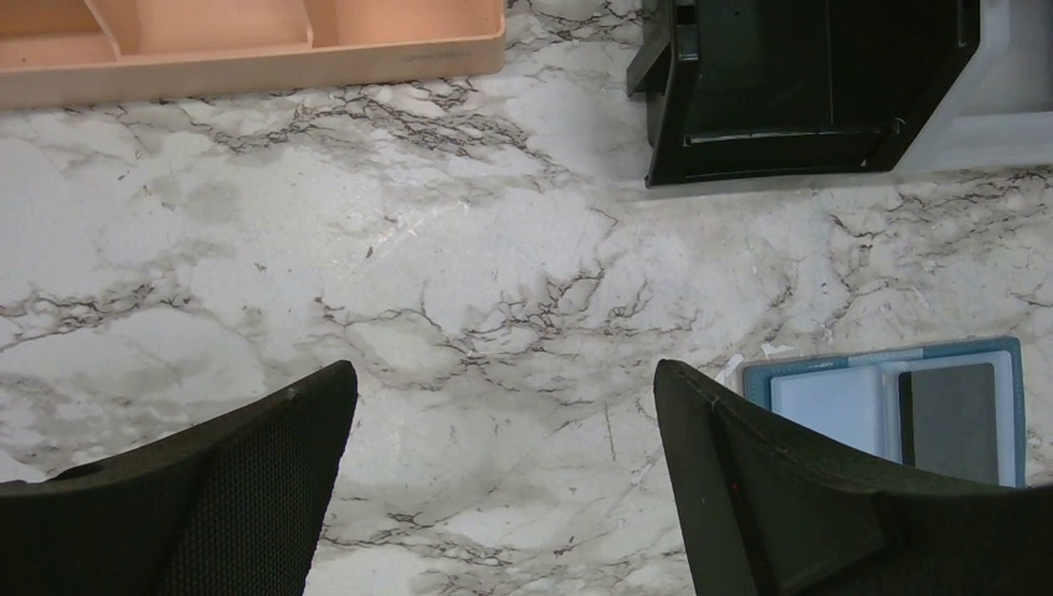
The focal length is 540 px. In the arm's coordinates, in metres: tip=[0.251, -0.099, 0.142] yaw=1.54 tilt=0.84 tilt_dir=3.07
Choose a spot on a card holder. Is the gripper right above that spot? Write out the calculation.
Card holder: pixel (795, 374)
Going straight down, the gripper lands at: (502, 331)
Offset right in the image ≈ 0.156 m
Offset up in the image ≈ -0.022 m
Image right, in the arm's axes = (cos(yaw), sin(yaw)) = (cos(1.54), sin(1.54)) = (0.031, 1.000)
Image up, in the arm's axes = (-sin(yaw), cos(yaw)) = (-1.000, 0.031)
Move = offset right · image right + offset up · image up = 0.156 · (0.031, 1.000) + (-0.022) · (-1.000, 0.031) = (0.027, 0.155) m
Goal = tip + move = (0.251, -0.099) + (0.027, 0.155) = (0.278, 0.056) m
Distance to move = √(0.027² + 0.155²) = 0.157 m
Lined up (within 0.02 m)? 0.157 ≥ 0.02, so no
